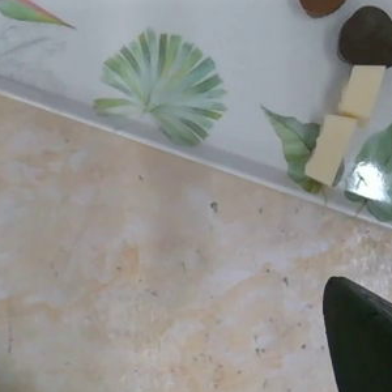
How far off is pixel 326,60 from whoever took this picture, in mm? The estimated depth of pixel 326,60 from the camera is 311mm.
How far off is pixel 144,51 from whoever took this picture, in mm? The estimated depth of pixel 144,51 from the camera is 317mm.
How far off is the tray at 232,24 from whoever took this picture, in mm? The estimated depth of the tray at 232,24 from the camera is 314mm.
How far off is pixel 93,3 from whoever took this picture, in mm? The estimated depth of pixel 93,3 from the camera is 320mm.
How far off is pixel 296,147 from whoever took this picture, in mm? The estimated depth of pixel 296,147 from the camera is 311mm.
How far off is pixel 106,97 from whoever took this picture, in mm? The estimated depth of pixel 106,97 from the camera is 318mm.
